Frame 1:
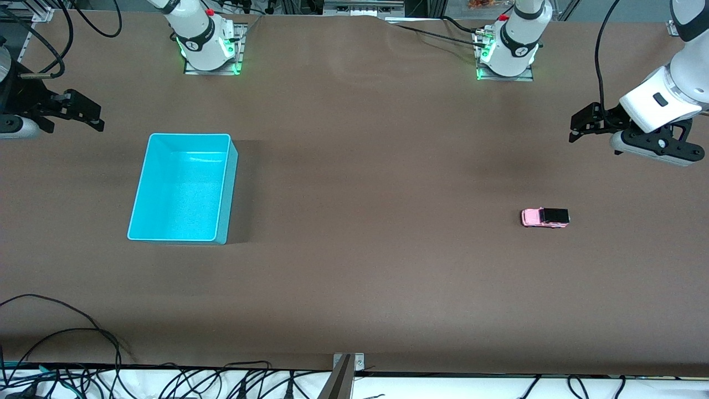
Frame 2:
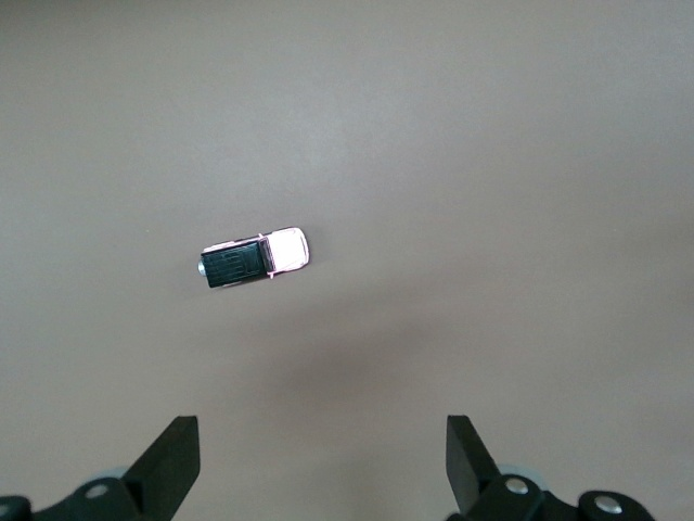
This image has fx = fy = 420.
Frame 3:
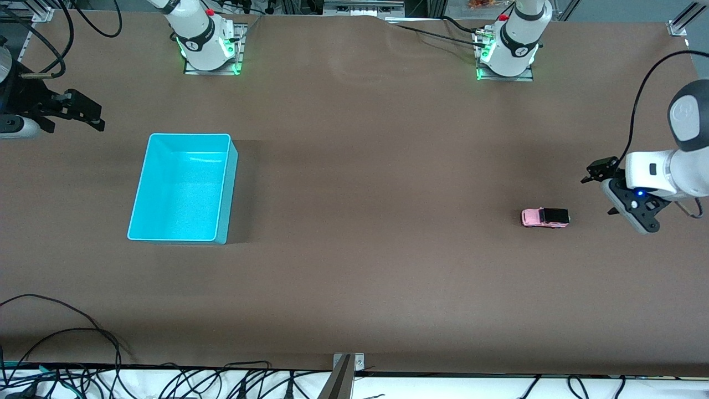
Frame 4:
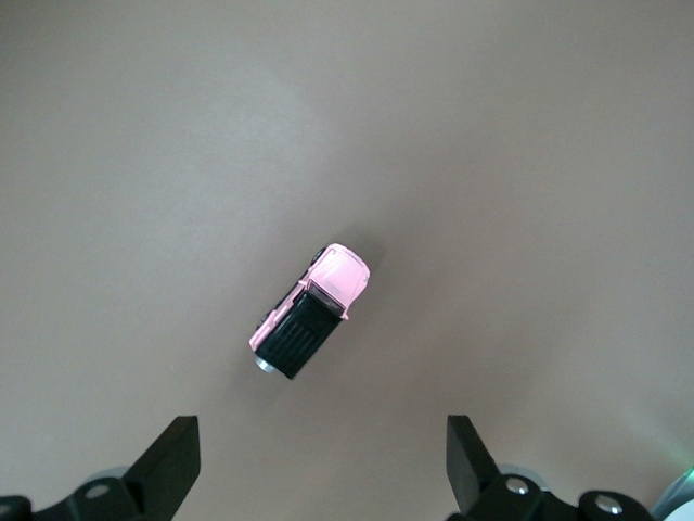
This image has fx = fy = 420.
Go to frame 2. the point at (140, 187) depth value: 52 cm
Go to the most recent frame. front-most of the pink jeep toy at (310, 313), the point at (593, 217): The pink jeep toy at (310, 313)
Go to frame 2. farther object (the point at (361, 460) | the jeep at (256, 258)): The point at (361, 460)
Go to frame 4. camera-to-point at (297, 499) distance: 43 cm
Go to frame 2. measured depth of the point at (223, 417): 57 cm
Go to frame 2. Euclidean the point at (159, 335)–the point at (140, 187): 19 cm
